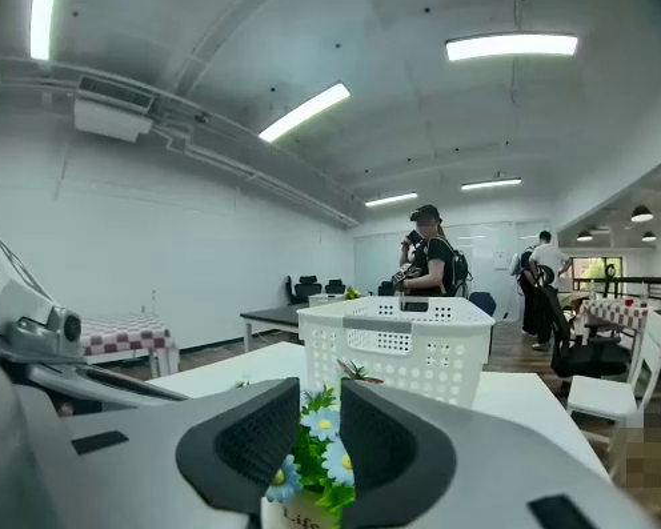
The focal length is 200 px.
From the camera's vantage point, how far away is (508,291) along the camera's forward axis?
12.629 feet

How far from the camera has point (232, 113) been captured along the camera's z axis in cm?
254.8

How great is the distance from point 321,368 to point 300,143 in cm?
429.8

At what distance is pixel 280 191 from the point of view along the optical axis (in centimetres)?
364.1

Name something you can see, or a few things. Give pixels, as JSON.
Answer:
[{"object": "bench", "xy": [521, 392]}, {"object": "small pale pot", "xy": [299, 525]}, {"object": "basket", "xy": [408, 339]}, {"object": "flowers", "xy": [319, 445]}]

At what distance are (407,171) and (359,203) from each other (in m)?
1.961

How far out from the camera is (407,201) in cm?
539.2

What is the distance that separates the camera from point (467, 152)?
3.632 m

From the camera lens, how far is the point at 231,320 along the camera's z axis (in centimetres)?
303.1

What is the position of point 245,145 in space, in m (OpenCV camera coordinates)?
(-1.431, -2.063, 3.045)

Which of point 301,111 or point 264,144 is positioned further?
point 264,144

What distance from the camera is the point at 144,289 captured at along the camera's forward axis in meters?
2.018

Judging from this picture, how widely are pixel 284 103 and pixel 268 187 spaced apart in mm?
1425

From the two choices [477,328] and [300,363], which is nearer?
[477,328]

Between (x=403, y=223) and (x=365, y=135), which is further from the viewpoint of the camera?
(x=403, y=223)

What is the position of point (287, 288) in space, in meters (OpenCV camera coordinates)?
(-0.893, 0.494, 4.057)

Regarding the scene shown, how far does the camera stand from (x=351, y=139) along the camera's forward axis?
3.604 m

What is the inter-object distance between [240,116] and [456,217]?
516.3 centimetres
